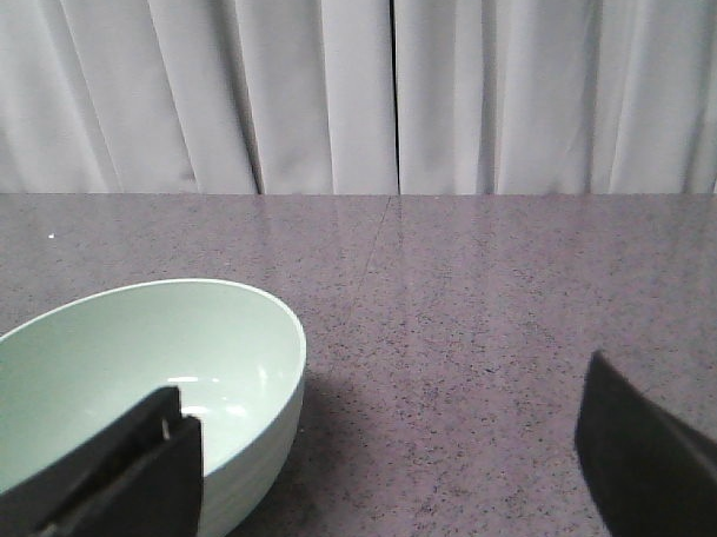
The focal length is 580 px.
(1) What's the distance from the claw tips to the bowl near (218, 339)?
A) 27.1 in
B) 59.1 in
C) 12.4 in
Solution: C)
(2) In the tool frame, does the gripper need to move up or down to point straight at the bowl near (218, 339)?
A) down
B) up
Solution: A)
